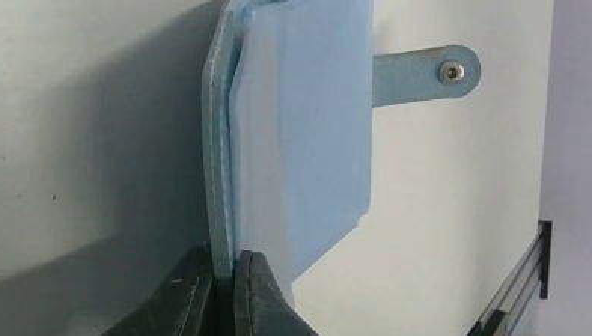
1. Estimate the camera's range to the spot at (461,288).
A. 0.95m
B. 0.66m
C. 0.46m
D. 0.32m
C
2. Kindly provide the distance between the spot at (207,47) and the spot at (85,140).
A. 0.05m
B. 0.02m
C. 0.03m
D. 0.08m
A
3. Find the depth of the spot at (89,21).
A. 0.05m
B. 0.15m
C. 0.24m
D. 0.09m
B
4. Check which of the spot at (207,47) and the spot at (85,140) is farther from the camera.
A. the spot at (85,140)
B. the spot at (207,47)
B
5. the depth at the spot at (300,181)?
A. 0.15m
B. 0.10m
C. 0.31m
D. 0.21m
D
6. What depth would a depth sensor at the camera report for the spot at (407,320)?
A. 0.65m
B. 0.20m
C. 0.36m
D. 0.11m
C
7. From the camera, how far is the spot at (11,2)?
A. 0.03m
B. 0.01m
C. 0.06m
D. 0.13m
D
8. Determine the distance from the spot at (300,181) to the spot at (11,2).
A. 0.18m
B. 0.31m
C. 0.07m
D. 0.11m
D
